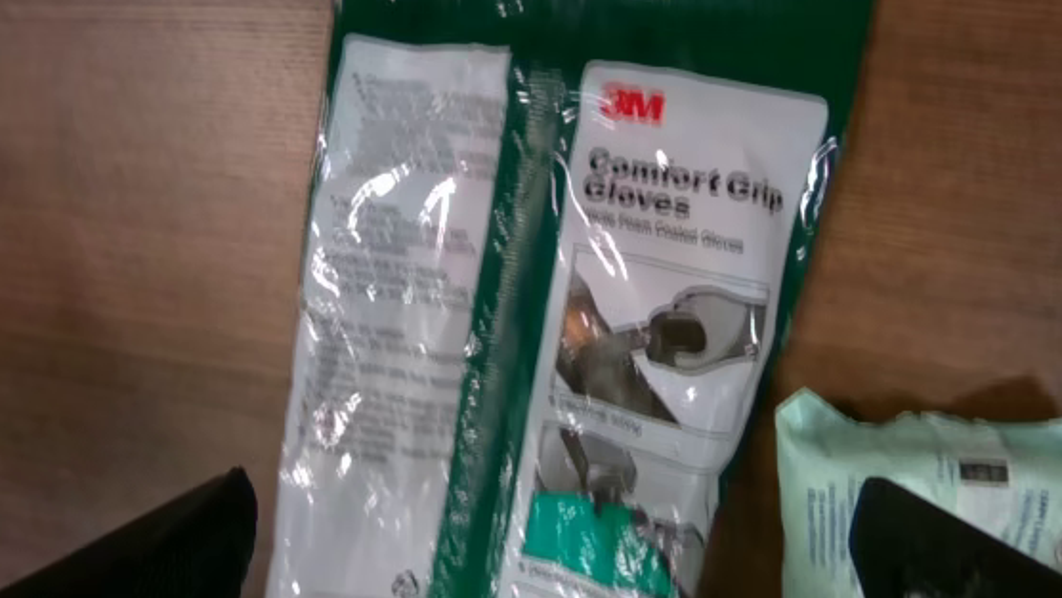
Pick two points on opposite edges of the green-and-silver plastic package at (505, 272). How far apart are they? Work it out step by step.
Physical span: about 13.9 cm
Edge pixels: (303, 250), (793, 304)
Apparent span = sqrt((793 - 303)^2 + (304 - 250)^2) = 493 px
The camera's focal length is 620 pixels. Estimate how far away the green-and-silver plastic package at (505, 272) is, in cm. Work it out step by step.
Depth = focal length * physical span / apparent span = 620 * 13.9 / 493 = 17.5 cm
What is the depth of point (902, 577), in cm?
8.2
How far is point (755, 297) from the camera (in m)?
0.157
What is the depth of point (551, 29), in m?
0.166
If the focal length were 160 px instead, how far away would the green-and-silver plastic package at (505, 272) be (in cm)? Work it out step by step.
Depth = focal length * physical span / apparent span = 160 * 13.9 / 493 = 4.5 cm
